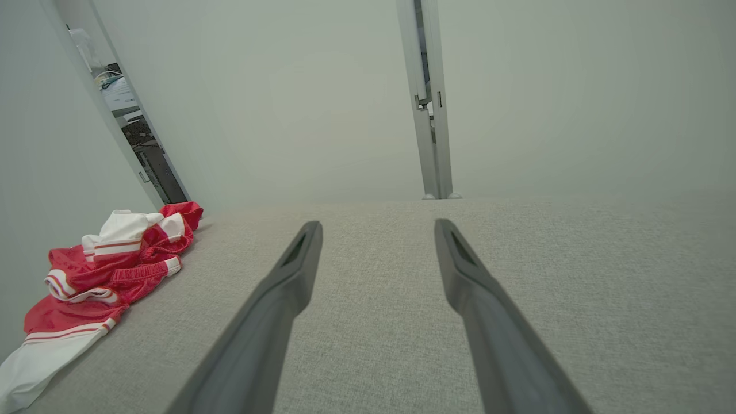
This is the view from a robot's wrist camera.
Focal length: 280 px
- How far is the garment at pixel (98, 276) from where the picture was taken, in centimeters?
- About 36.4 centimeters
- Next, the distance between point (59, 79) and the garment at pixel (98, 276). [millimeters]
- About 659 millimeters
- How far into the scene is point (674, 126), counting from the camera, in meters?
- About 0.524 meters
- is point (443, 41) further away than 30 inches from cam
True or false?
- False
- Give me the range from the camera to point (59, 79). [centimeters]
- About 66.7 centimeters
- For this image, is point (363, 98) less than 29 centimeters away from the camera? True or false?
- False
